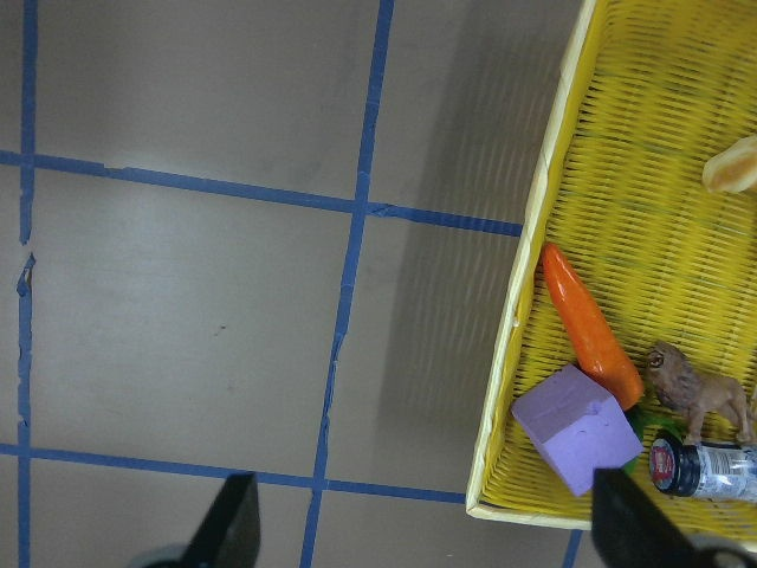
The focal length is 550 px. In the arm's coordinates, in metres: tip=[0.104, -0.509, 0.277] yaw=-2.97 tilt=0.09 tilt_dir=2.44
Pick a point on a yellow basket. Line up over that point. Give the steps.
Yellow basket: pixel (526, 456)
Going straight down, the gripper lands at: (379, 300)
Error right in the image ≈ 0.118 m
Error up in the image ≈ -0.130 m
Image right, in the arm's axes = (cos(yaw), sin(yaw)) = (cos(-2.97), sin(-2.97)) = (-0.985, -0.171)
Image up, in the arm's axes = (-sin(yaw), cos(yaw)) = (0.171, -0.985)
Move = error right × image right + error up × image up = 0.118 × (-0.985, -0.171) + (-0.130) × (0.171, -0.985) = (-0.138, 0.108) m
New position = tip + move = (0.104, -0.509) + (-0.138, 0.108) = (-0.034, -0.401) m
Distance to move = √((-0.138)² + 0.108²) = 0.175 m
Lined up already (within 0.02 m)? 0.175 ≥ 0.02, so no
